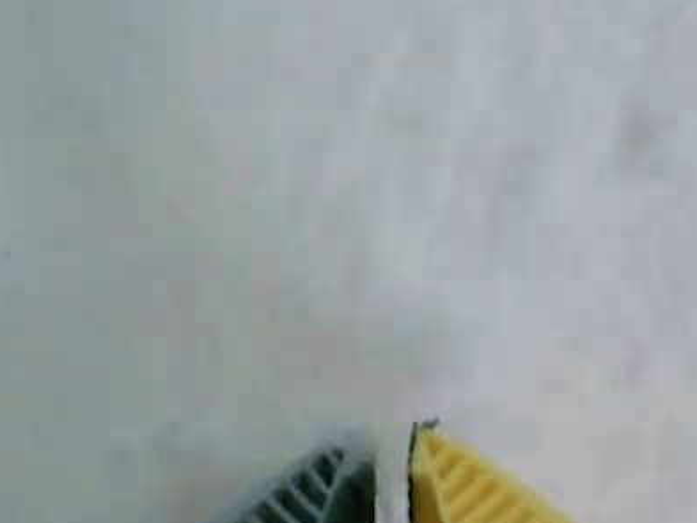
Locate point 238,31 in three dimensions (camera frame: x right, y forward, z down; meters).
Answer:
(-0.023, 0.176, -0.048)

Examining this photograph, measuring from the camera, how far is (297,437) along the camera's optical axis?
15.8 cm

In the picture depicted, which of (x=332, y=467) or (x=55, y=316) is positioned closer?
(x=332, y=467)

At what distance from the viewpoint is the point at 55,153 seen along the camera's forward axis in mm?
178

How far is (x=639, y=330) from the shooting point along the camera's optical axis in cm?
14.9

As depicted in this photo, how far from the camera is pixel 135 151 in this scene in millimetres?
175

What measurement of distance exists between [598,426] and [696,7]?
8.6 cm

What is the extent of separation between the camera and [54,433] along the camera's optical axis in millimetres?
168

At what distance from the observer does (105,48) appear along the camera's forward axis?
0.180 meters

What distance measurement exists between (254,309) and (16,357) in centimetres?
5.1

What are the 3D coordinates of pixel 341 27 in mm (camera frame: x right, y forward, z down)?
(-1, 171, -49)

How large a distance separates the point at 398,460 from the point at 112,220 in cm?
7.7

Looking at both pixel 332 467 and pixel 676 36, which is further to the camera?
pixel 676 36

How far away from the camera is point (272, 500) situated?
110mm

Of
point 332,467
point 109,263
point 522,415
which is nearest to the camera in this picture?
point 332,467

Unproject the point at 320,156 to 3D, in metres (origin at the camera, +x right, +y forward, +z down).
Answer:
(-0.006, 0.167, -0.021)

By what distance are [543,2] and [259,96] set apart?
6.2 centimetres

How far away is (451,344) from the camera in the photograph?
0.155 m

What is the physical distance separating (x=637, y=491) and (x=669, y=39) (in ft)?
0.293

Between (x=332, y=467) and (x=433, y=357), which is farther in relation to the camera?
(x=433, y=357)

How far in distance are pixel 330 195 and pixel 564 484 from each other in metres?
0.074

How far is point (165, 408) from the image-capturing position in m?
0.164

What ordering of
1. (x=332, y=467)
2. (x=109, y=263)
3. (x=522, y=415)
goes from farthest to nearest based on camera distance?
(x=109, y=263)
(x=522, y=415)
(x=332, y=467)
